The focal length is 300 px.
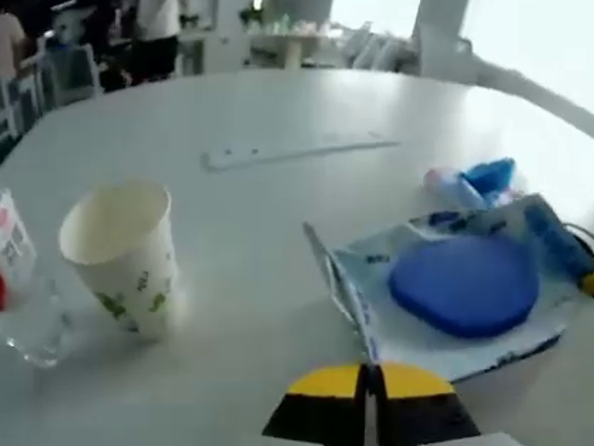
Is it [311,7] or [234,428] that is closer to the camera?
[234,428]

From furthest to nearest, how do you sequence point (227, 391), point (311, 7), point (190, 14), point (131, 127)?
1. point (190, 14)
2. point (311, 7)
3. point (131, 127)
4. point (227, 391)

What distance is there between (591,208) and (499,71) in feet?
7.01

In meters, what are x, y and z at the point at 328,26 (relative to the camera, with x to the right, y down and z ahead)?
(0.231, -2.250, 2.939)

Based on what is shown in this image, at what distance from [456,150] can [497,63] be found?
87.67 inches

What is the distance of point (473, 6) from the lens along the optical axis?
5.890ft

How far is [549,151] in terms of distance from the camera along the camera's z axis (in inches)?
22.14

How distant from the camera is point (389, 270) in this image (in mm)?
169

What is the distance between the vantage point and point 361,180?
0.34 metres

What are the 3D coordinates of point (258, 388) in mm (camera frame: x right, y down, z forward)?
(-26, 91, 151)

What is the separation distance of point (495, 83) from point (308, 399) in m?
2.63

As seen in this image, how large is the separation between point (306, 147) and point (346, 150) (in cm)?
5.4

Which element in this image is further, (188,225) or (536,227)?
(188,225)

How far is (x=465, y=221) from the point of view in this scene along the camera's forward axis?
20.1cm

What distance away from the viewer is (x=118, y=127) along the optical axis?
0.46 metres

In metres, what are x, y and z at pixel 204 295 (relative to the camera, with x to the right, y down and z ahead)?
(-0.067, 0.049, 0.202)

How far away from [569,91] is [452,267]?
2.32 meters

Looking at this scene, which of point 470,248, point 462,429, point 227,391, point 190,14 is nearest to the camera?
point 462,429

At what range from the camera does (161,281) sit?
0.15 m

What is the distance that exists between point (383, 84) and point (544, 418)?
0.90 m

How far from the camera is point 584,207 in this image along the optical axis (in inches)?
13.60

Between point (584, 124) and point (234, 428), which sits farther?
point (584, 124)

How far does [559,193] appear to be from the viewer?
374mm
